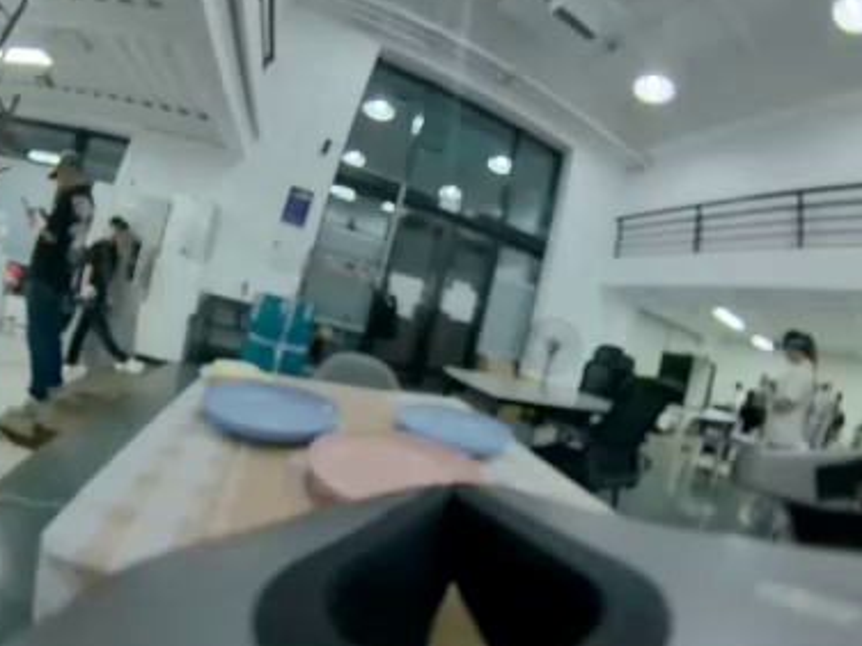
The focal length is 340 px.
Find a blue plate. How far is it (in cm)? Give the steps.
Location: (475, 434)
Opposite edges: (404, 407), (506, 447)
Size in the image = √((506 - 404)² + (447 - 407)²) = 110 px
Physical size ≈ 23.7 cm
Depth = focal length × physical size / size in the image = 340 × 23.7 / 110 = 73.3 cm
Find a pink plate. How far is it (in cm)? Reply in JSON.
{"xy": [347, 466], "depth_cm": 44.6}
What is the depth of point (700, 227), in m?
4.374
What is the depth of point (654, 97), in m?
3.965
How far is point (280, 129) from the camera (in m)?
3.490
